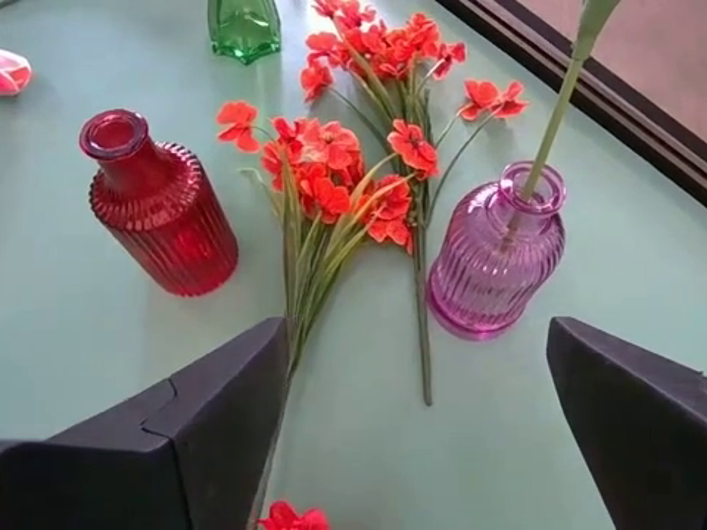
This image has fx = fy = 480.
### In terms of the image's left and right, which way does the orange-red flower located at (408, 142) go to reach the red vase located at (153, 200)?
left

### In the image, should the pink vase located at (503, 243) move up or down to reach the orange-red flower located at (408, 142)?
up

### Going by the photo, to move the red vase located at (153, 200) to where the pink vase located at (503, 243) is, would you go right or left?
right

